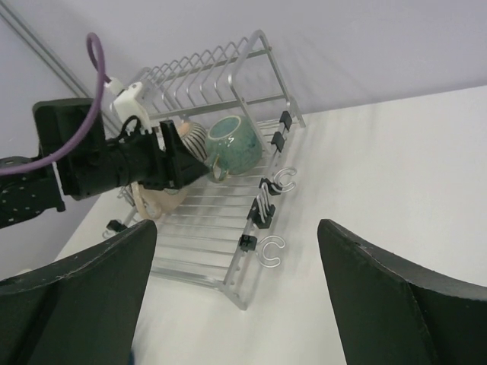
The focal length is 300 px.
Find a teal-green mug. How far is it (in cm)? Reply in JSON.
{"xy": [233, 147], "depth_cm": 54.0}
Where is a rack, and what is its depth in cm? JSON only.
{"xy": [211, 232], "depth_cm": 58.4}
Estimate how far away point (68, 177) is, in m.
0.348
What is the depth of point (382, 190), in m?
0.479
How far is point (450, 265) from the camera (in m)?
0.366
